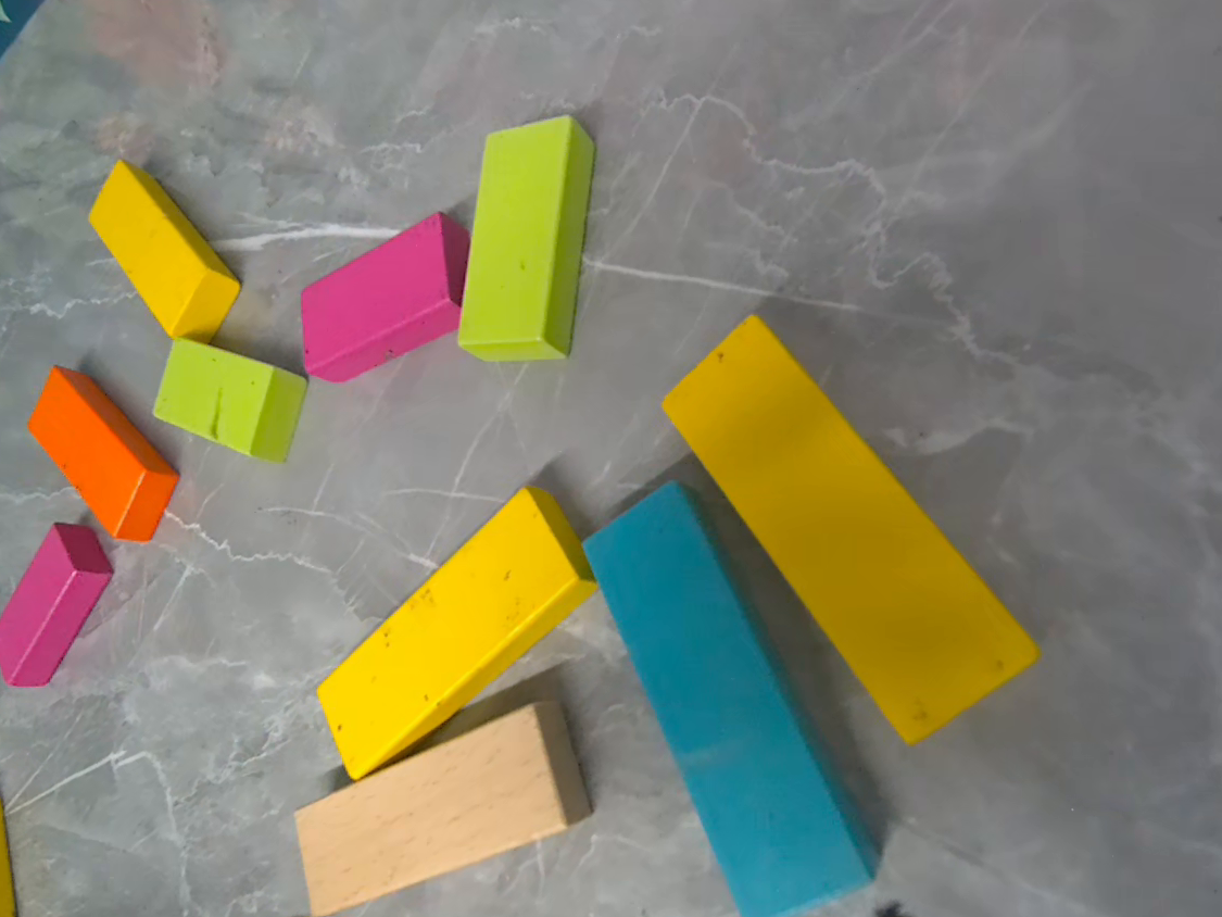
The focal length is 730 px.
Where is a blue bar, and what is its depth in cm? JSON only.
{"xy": [726, 698], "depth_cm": 16.1}
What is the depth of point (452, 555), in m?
0.220
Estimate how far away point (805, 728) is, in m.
0.156
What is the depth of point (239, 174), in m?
0.292
